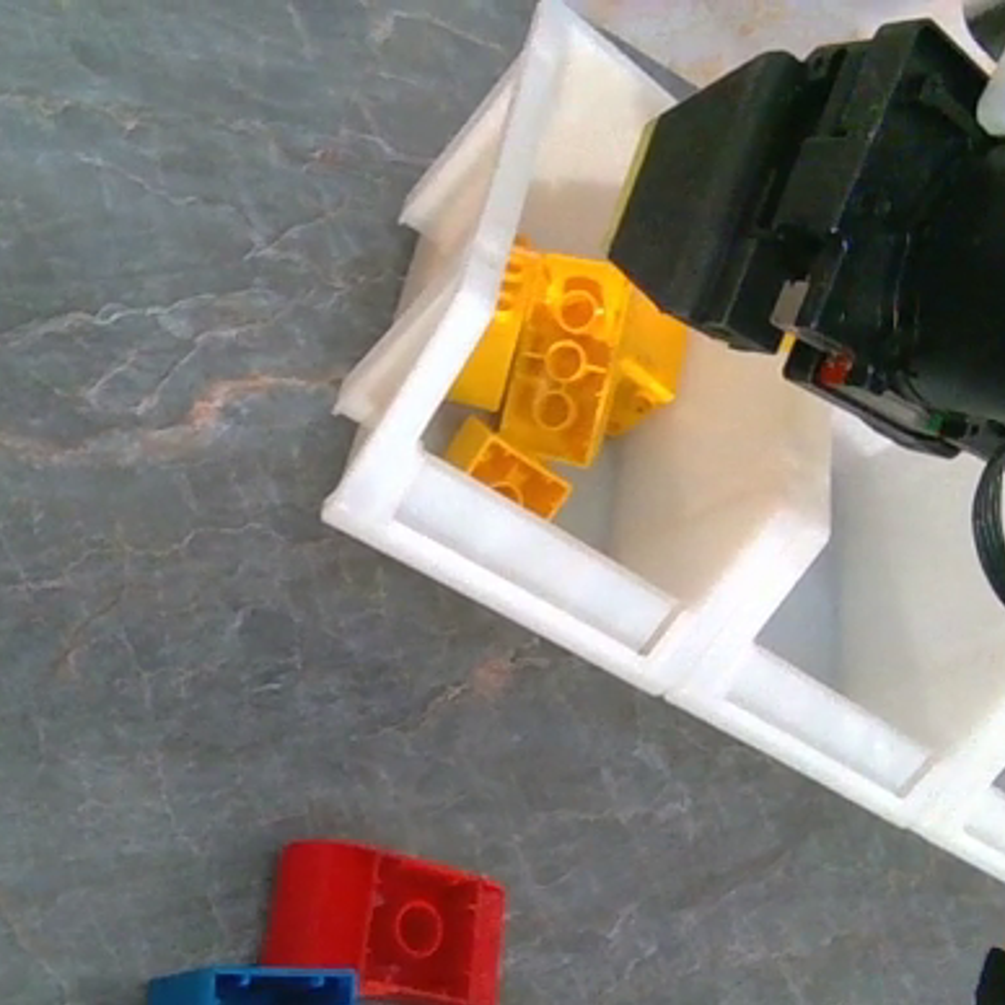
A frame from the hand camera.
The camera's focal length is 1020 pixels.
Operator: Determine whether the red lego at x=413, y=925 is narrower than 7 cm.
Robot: Yes.
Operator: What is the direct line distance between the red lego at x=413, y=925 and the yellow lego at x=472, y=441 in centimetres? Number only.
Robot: 14.5
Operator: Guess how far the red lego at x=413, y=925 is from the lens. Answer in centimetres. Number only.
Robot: 25.0
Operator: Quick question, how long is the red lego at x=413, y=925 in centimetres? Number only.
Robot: 5.8
